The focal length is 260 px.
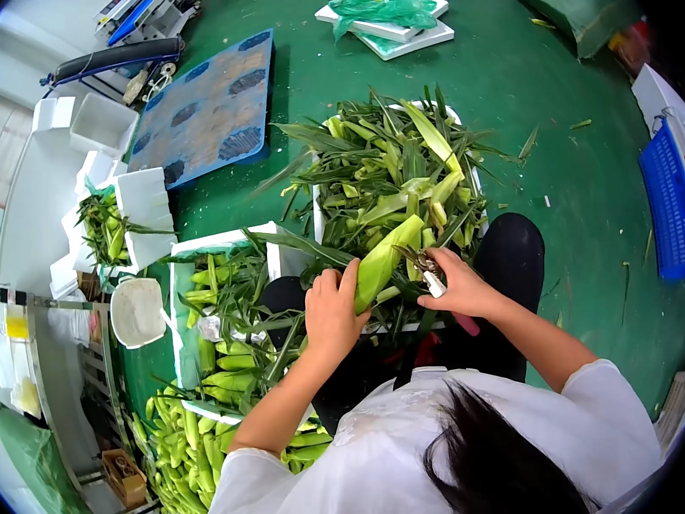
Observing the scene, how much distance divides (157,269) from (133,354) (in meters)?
0.66

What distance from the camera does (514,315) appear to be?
311 millimetres

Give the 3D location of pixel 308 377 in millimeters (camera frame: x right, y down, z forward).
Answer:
(-48, 179, 359)

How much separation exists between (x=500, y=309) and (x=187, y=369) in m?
0.96

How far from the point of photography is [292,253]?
81.1 cm

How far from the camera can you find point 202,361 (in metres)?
0.81

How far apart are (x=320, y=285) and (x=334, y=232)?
20.5cm

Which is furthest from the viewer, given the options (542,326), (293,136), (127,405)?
(127,405)

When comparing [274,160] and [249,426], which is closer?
[249,426]

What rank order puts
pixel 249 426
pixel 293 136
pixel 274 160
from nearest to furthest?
pixel 249 426, pixel 293 136, pixel 274 160

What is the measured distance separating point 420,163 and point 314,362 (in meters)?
0.47

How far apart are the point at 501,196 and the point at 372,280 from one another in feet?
2.47

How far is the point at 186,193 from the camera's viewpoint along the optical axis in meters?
1.26

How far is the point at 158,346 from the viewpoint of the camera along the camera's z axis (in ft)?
3.89

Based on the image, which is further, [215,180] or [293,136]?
[215,180]

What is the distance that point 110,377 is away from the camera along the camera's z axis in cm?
111.6

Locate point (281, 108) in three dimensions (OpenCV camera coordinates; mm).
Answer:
(-293, -745, 1141)

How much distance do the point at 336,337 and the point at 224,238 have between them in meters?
0.57

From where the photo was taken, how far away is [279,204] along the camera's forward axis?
106.4 centimetres

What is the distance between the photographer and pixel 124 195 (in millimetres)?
821

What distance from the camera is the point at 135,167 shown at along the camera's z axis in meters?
1.32

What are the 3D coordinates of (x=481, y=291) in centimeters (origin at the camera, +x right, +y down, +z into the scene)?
(20.5, 5.0, 34.7)
